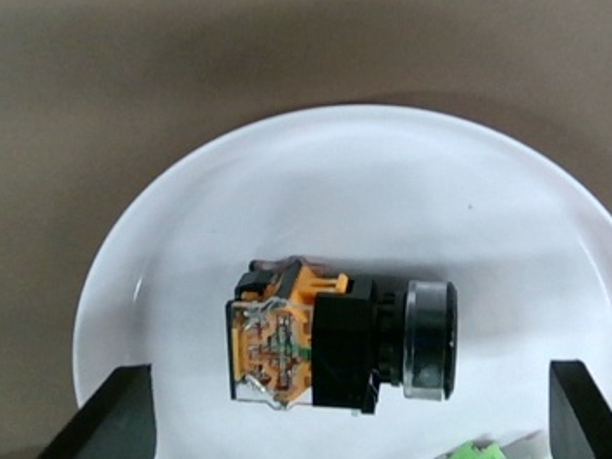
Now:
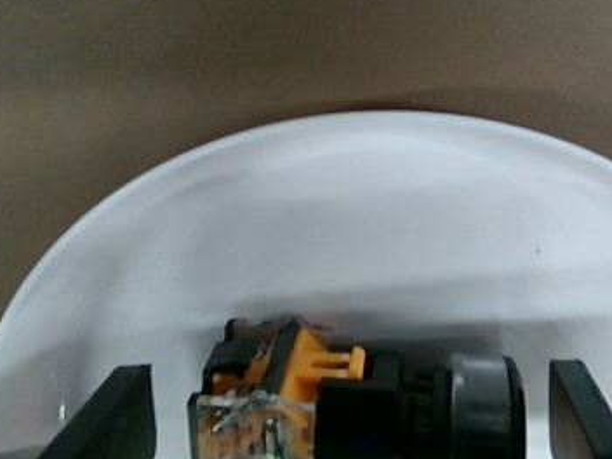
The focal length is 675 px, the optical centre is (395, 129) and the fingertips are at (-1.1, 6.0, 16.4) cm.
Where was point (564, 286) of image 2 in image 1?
[489, 232]
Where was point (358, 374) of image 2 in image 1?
[342, 290]
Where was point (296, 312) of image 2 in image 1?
[299, 253]
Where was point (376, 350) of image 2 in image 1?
[355, 276]
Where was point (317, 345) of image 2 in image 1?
[314, 275]
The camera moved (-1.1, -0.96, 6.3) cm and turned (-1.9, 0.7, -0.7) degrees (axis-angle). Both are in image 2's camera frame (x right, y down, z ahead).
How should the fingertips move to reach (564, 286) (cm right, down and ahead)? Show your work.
Match in image 1: (489, 232)
Lens distortion: small
Without the rotation = (489, 232) rotated by (1.9, -0.7, 0.7) degrees = (479, 210)
Shift in x = 479 - 564 = -85 px
Pixels from centre = 479 - 395 = 84 px
Depth = (focal length · move right - pixels from centre · move ahead) / shift = (675 · (-1.1) - 84 · 6.3) / (-85) = (-742.5 - 529.2) / (-85) = -1271.7 / (-85) = 15.0 cm
Right of the camera = (x - centre x) · depth / focal length = (564 - 395) · 15.0 / 675 = 3.8 cm
Down from the camera = (y - centre y) · depth / focal length = (286 - 129) · 15.0 / 675 = 3.5 cm
From the fingertips = (right, down, depth) - fingertips = (3.8, 3.5, 15.0) - (-1.1, 6.0, 16.4) = (4.9, -2.5, -1.4) cm
Is that point where the fingertips would close? no
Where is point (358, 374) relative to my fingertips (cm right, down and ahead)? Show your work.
Match in image 1: (342, 290)
Lens distortion: small
Without the rotation = (342, 290) rotated by (1.9, -0.7, 0.7) degrees = (332, 266)
Shift in y = 266 - 374 = -108 px
Pixels from centre = 266 - 129 = 137 px
Depth = (focal length · move down - pixels from centre · move ahead) / shift = (675 · (-0.96) - 137 · 6.3) / (-108) = (-648 - 863.1) / (-108) = -1511.1 / (-108) = 14.0 cm
Right of the camera = (x - centre x) · depth / focal length = (358 - 395) · 14.0 / 675 = -0.8 cm
Down from the camera = (y - centre y) · depth / focal length = (374 - 129) · 14.0 / 675 = 5.1 cm
From the fingertips = (right, down, depth) - fingertips = (-0.8, 5.1, 14.0) - (-1.1, 6.0, 16.4) = (0.3, -0.9, -2.4) cm
Is that point where the fingertips would close? maybe
